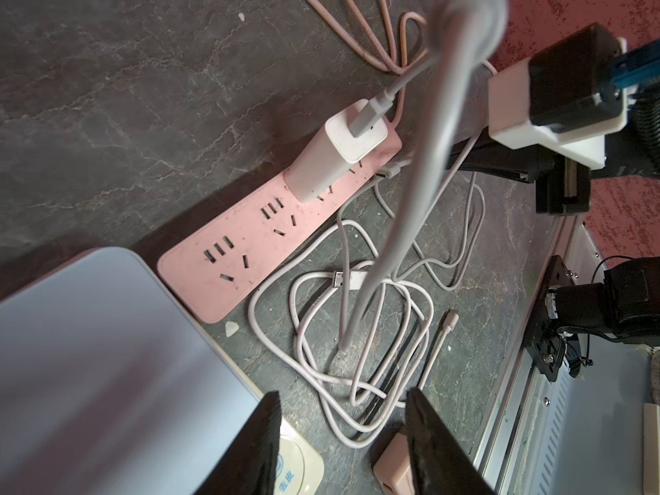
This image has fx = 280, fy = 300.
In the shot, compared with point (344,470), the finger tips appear higher.
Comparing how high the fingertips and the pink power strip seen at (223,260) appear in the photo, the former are lower.
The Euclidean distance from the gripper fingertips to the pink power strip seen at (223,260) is 10 cm.
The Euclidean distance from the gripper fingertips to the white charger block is 11 cm.
